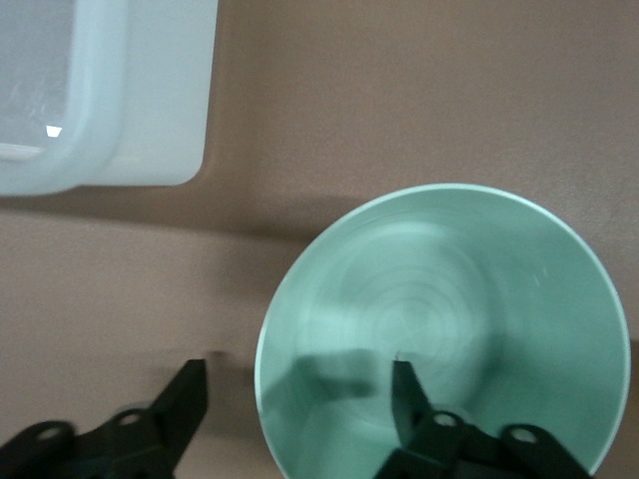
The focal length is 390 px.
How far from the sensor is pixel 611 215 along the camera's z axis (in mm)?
169

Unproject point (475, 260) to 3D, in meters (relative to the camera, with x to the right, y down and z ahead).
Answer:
(0.064, 0.007, 0.162)

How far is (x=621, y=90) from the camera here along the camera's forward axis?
16.5 centimetres

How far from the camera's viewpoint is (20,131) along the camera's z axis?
15.3 cm

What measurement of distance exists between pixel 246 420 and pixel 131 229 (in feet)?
0.309

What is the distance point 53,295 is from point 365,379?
134 mm

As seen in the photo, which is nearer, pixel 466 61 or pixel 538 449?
pixel 538 449

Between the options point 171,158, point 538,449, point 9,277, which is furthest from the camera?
point 9,277

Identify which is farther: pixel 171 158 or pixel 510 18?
pixel 510 18

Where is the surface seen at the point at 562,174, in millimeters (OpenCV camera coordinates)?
(104, -30, 167)

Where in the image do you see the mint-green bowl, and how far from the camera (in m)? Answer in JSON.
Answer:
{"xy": [449, 330], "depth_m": 0.167}

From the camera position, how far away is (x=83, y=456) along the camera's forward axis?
10.1 centimetres

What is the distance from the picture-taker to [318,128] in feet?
0.522

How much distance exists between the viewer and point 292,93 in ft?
0.517

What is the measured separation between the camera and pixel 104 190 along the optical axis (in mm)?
156

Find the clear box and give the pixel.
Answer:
[101,90]

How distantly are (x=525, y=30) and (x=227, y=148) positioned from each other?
0.134 m

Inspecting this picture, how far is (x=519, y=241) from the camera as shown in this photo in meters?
0.140

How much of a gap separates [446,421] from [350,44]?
143 mm
